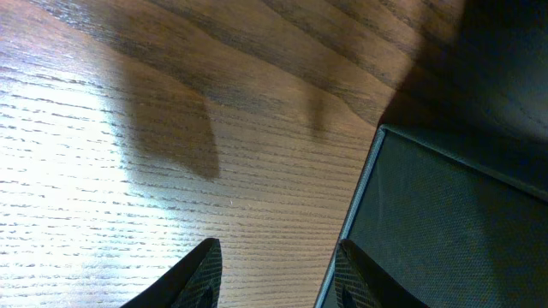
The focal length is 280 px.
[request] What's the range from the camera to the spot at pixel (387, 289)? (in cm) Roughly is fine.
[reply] 6 centimeters
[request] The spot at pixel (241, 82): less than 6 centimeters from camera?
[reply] no
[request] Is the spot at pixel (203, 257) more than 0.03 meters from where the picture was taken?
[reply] yes
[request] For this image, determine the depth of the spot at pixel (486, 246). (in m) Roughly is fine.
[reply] 0.10 meters
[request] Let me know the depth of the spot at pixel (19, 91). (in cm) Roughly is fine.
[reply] 8 centimeters
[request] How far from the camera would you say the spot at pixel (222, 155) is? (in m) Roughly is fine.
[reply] 0.11 meters
